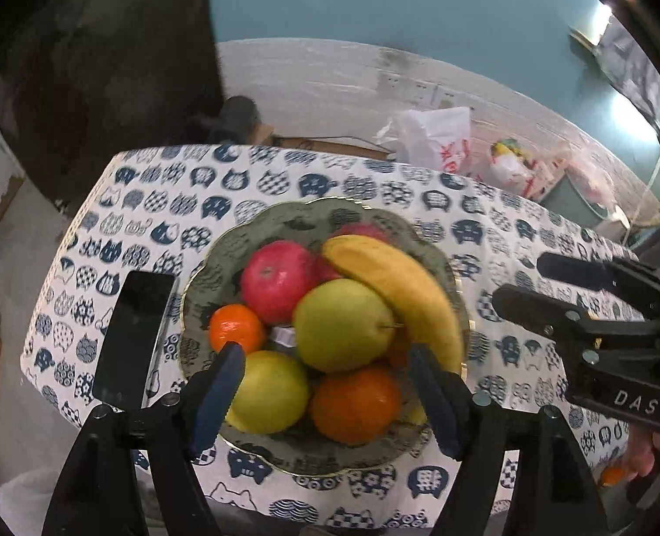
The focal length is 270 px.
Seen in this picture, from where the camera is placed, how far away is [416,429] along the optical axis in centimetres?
15.3

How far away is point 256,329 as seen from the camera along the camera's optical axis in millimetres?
203

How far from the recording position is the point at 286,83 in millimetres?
684

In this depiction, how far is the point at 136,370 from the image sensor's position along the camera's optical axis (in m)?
0.20

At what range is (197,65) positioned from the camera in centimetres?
51.9

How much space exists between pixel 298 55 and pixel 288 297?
752 millimetres

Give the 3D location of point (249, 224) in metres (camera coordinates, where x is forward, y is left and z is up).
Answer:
(0.251, 0.078, 0.043)

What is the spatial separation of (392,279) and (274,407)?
11.4 cm

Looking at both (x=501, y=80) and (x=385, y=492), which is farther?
(x=501, y=80)

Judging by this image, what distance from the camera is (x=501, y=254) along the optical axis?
0.903 feet

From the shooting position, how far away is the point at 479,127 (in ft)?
2.23

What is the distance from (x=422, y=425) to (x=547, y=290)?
27.4cm

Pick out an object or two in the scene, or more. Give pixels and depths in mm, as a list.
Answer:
- heaped bowl [222,250]: 241 mm
- banana [396,289]: 170 mm
- worktop [524,224]: 311 mm

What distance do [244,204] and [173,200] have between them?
0.345 feet

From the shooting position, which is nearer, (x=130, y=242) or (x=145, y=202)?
(x=130, y=242)

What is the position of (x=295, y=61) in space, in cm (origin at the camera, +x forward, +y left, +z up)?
(61.5, 9.9, 60.8)

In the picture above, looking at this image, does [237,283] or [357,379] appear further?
[237,283]

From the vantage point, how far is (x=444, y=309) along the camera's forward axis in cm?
16.0
